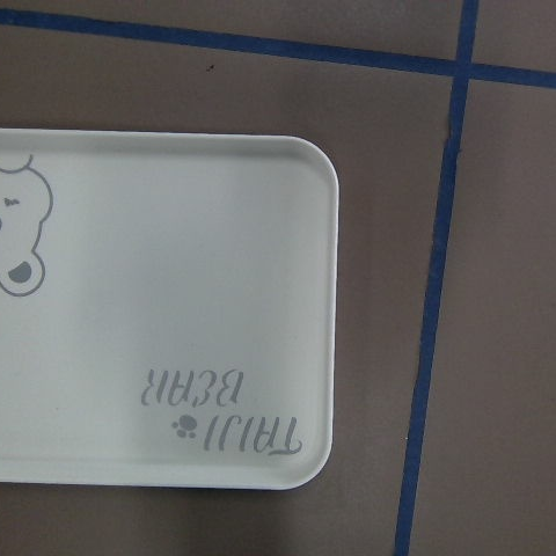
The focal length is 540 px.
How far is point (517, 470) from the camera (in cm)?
35.7
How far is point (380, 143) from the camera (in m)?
0.345
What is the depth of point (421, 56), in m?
0.343
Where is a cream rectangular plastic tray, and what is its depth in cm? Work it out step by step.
Position in the image: (152, 271)
Edge pixels: (143, 485), (152, 134)
Size in the image = √((152 - 143)² + (485 - 134)²) = 351 px
True size ≈ 22.6 cm
Distance from the camera = focal length × true size / size in the image = 540 × 22.6 / 351 = 34.8 cm
